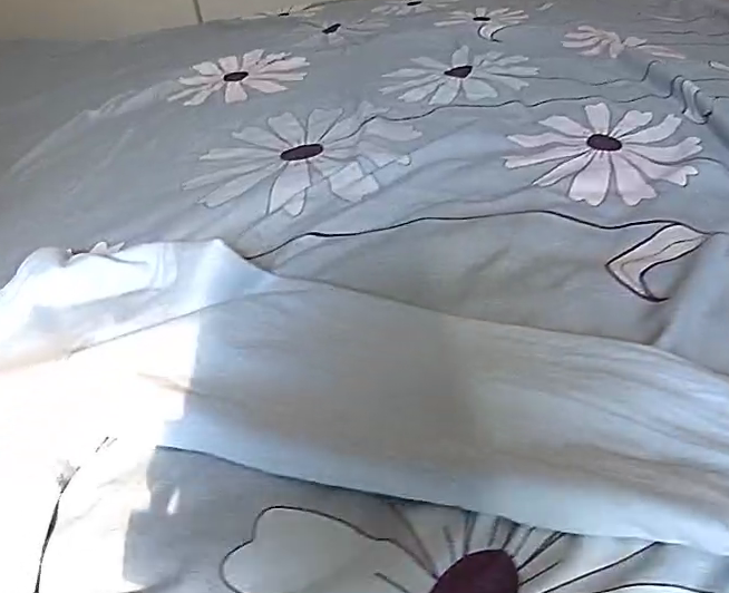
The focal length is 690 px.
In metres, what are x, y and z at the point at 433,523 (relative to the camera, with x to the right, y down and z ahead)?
(0.021, 0.067, 0.194)

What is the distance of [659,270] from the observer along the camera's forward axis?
29.5 cm

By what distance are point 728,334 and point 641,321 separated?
3.6 cm

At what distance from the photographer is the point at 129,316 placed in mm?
341

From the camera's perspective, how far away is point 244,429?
0.773 feet

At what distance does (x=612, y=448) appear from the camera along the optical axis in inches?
8.08

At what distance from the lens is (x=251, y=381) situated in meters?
0.262

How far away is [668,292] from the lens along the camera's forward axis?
0.278 meters

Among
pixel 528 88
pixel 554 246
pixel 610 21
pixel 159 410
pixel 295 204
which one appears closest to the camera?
pixel 159 410

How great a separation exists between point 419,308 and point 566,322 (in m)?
0.063

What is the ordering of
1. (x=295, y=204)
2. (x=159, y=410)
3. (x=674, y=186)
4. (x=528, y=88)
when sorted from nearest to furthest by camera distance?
(x=159, y=410)
(x=674, y=186)
(x=295, y=204)
(x=528, y=88)

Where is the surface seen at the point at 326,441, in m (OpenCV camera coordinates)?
(-0.013, 0.049, 0.230)

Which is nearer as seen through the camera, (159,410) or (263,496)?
(263,496)

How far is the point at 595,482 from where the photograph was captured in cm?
18.9

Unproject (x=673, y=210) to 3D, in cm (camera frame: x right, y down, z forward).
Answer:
(16.6, -5.6, 34.9)

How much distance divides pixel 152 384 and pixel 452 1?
1.078 meters

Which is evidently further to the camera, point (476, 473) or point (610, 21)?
point (610, 21)

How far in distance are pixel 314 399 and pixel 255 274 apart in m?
0.099

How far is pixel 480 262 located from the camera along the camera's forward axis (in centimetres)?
32.1

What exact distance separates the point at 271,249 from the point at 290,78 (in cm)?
47.6

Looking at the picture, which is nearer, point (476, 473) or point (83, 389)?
point (476, 473)

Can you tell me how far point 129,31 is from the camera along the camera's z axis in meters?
1.681

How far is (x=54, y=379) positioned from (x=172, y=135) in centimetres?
43.9
